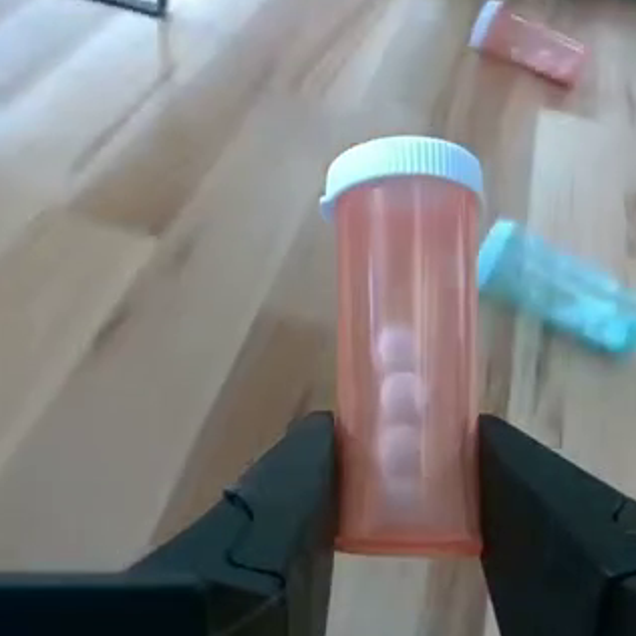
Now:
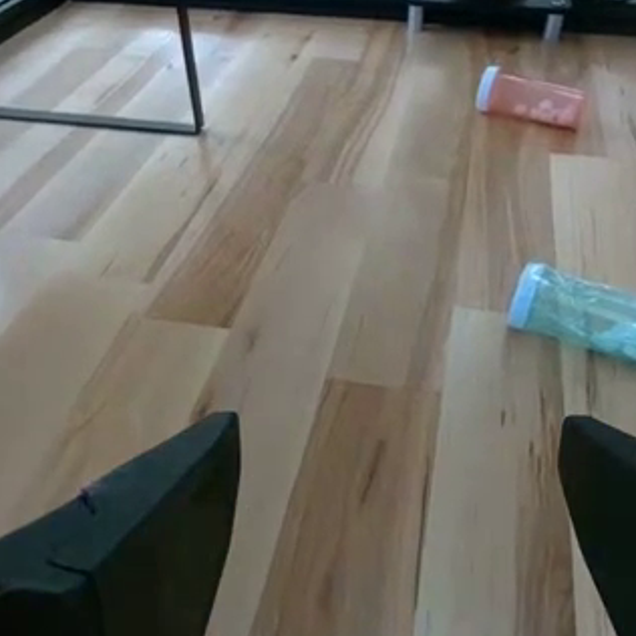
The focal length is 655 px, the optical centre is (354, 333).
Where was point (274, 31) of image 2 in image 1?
out of view
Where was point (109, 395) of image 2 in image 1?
[9, 293]
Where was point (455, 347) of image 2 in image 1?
hidden
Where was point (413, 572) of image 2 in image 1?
hidden
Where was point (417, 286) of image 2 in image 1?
hidden
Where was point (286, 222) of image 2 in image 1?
[244, 131]
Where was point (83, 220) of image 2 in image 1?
[11, 88]
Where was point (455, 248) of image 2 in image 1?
hidden
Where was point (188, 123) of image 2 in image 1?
[150, 1]
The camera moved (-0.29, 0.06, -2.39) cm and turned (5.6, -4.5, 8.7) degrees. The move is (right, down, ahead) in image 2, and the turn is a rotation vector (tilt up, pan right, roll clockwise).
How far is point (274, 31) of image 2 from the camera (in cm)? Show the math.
In image 1: out of view, so can't triangulate
Depth ≈ 50.4 cm
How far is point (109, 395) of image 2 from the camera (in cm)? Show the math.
In image 1: (9, 293)
Lens distortion: small
Without the rotation = (9, 293) rotated by (-5.6, 4.5, -8.7) degrees = (74, 404)
Shift in x = 74 - 109 = -35 px
Pixels from centre = 74 - 354 = -280 px
Depth = (focal length × move right - pixels from centre × move ahead) / shift = (655 × (-0.29) - (-280) × (-2.39)) / (-35) = (-189.95 - 669.2) / (-35) = -859.15 / (-35) = 24.5 cm
